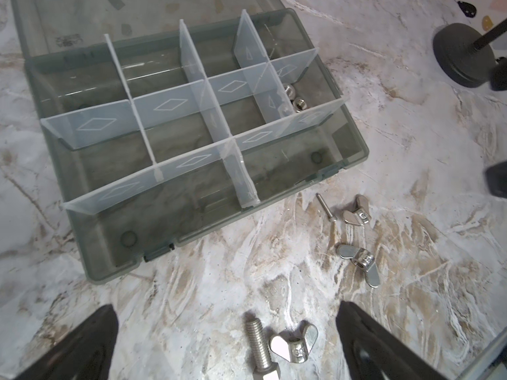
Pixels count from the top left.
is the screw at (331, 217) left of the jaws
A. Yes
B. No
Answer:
B. No
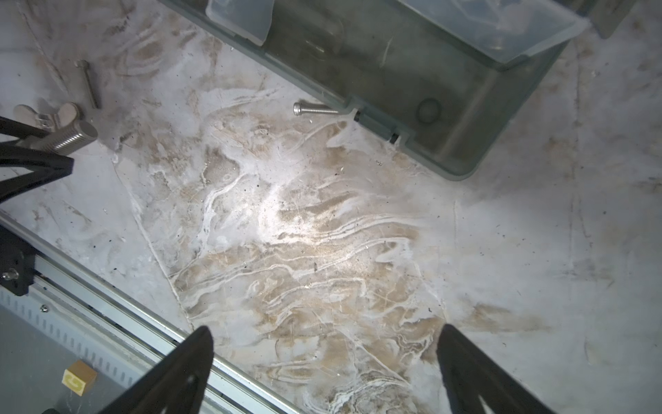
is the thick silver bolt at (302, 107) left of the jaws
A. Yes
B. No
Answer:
A. Yes
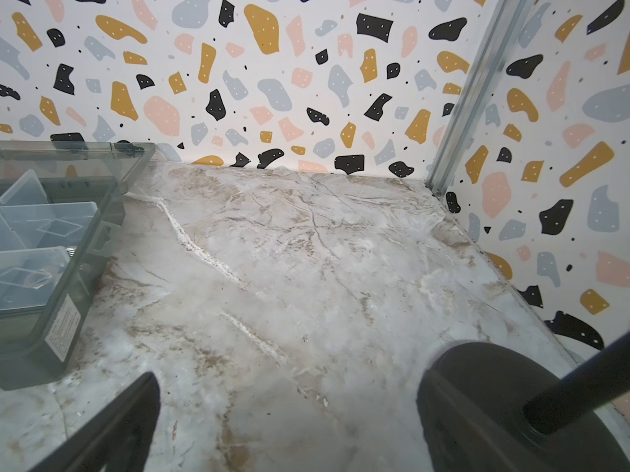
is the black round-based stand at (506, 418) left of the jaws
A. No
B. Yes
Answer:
A. No
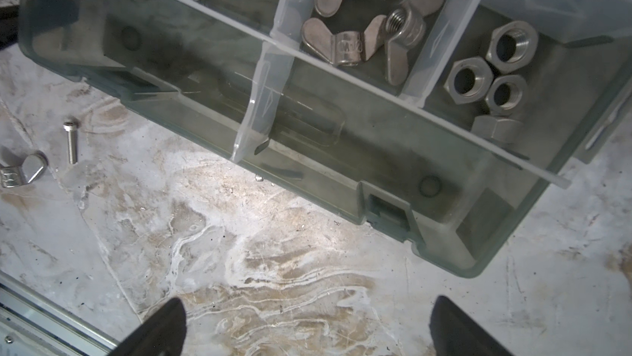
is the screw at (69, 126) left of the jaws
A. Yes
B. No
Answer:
A. Yes
